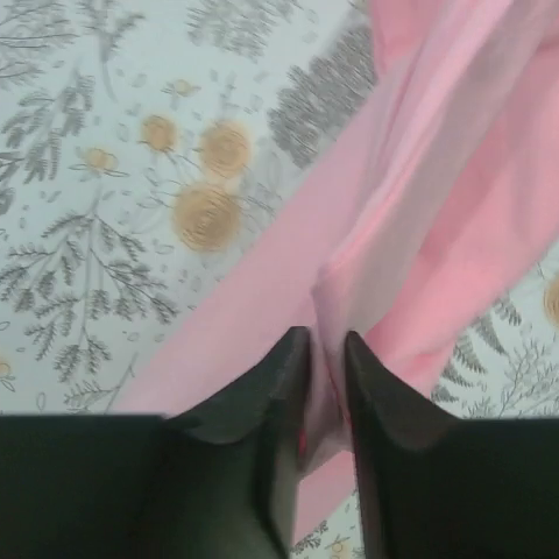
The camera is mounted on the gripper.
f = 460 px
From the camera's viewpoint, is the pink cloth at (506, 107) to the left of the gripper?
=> No
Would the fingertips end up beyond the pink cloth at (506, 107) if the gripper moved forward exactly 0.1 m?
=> No
